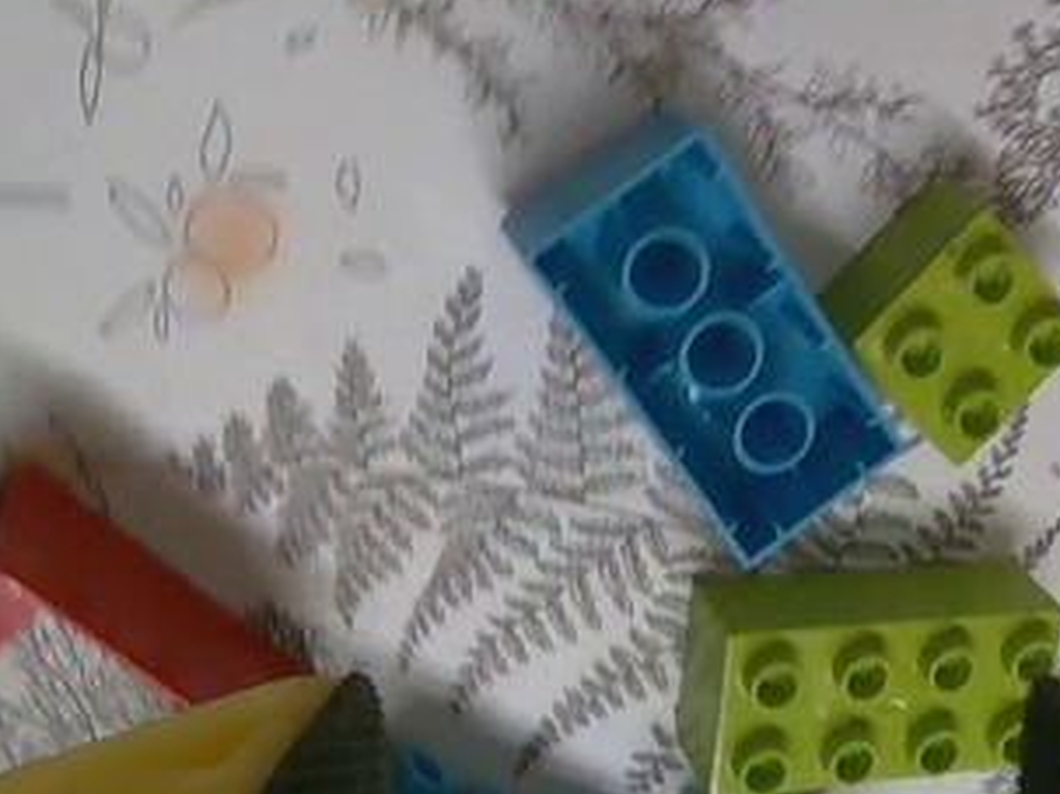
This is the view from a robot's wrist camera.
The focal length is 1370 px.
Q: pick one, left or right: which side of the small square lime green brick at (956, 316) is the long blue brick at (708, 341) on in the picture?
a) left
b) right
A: a
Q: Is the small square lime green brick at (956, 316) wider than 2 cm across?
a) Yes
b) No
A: a
